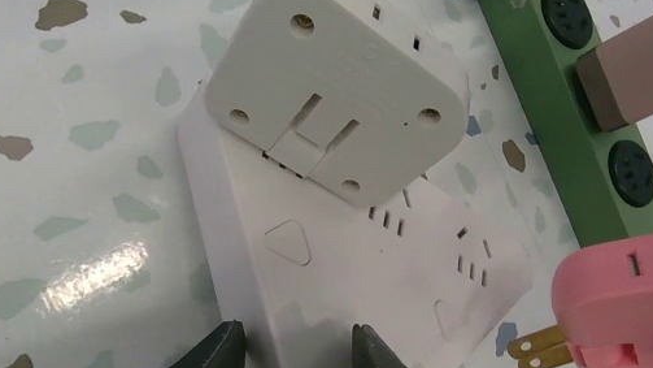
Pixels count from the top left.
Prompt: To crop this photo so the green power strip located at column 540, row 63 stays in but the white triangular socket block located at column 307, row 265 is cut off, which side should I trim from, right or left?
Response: left

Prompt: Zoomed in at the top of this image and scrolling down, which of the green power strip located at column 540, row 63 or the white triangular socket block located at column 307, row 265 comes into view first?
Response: the green power strip

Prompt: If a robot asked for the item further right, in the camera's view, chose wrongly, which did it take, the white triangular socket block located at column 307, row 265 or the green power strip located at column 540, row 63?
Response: the white triangular socket block

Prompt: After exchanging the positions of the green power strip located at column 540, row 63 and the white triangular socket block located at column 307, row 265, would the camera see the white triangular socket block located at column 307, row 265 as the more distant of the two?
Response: yes

